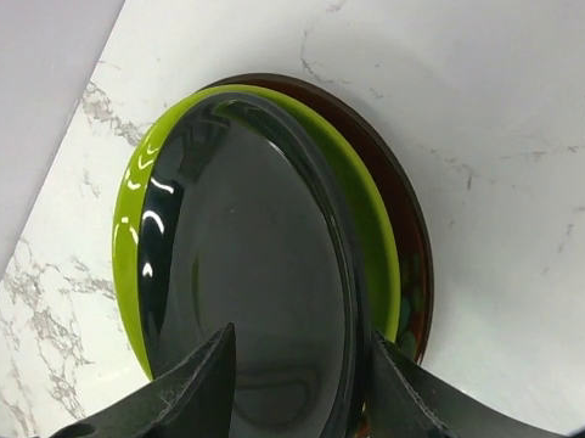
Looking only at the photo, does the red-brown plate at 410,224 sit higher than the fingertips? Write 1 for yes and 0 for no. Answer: 1.
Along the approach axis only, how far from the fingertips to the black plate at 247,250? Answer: Looks like 3.9 cm.
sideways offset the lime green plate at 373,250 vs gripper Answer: 2.4 cm to the right, roughly.
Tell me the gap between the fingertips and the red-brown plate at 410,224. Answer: I'd put it at 5.2 cm.
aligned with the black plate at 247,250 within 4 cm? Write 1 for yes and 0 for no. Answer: 1
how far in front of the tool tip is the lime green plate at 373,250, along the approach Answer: About 2.2 cm, forward only.
